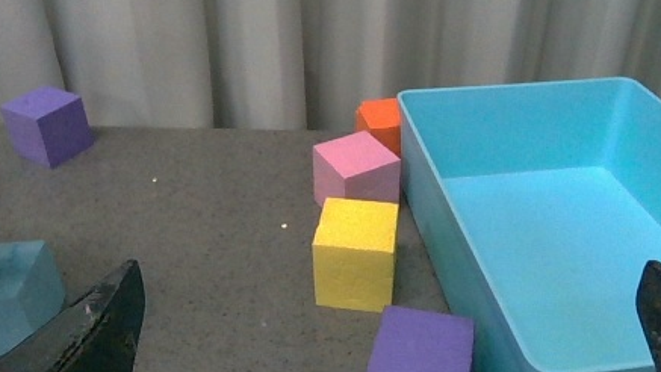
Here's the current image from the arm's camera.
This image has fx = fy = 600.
A gripper closing on the purple cube located at 47,126 needs an opening of about 8.0 centimetres.
From the camera's viewpoint, the farther of the block located at 421,362 and the purple cube located at 47,126 is the purple cube.
